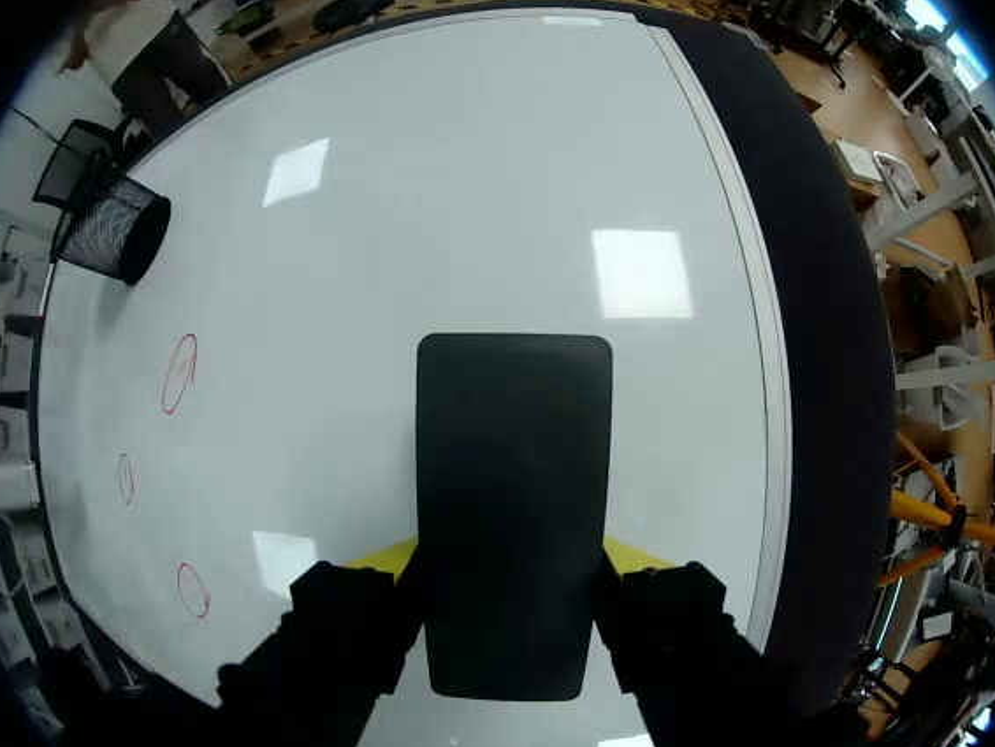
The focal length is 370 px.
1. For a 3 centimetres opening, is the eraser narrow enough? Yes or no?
No.
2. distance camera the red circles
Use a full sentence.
The depth of the red circles is 17.3 centimetres.
